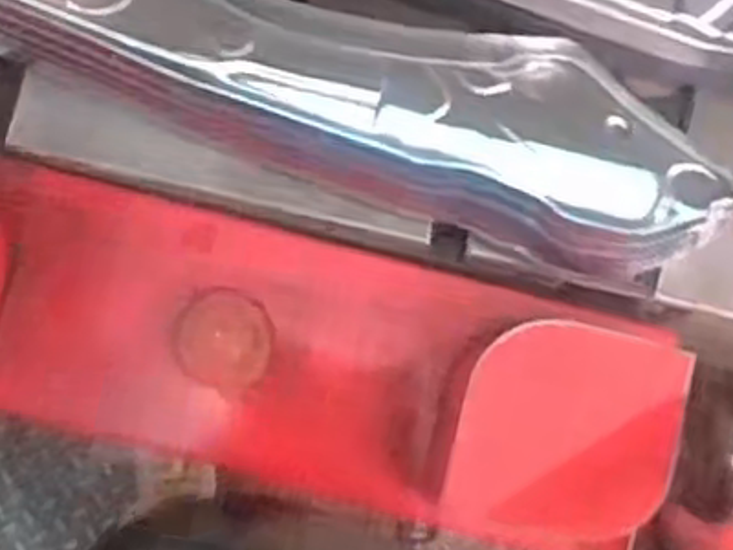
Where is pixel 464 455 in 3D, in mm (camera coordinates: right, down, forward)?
(52, 99, 637)

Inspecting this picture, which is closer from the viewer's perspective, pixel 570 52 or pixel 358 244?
pixel 570 52

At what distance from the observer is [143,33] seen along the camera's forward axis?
61.6 centimetres

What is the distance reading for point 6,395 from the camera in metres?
0.683

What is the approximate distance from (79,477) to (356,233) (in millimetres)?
228

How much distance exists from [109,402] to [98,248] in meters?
0.098

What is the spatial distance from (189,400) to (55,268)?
4.81 inches

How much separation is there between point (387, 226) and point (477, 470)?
167 mm

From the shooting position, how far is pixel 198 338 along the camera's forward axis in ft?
2.241

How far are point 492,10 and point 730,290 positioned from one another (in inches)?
8.86

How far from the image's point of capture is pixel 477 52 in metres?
0.634

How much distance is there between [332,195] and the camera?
2.293ft

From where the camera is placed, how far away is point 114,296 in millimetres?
710

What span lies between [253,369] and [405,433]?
0.329ft

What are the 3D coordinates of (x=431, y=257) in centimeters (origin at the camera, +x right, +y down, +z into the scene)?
(3.9, -1.1, 71.8)

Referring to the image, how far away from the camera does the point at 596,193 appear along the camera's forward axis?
605 millimetres

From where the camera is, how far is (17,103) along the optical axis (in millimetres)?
709

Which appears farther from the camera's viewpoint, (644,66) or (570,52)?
(644,66)

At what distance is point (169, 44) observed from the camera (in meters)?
0.615

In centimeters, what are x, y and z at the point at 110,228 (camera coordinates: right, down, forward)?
(-16.4, -3.0, 71.8)
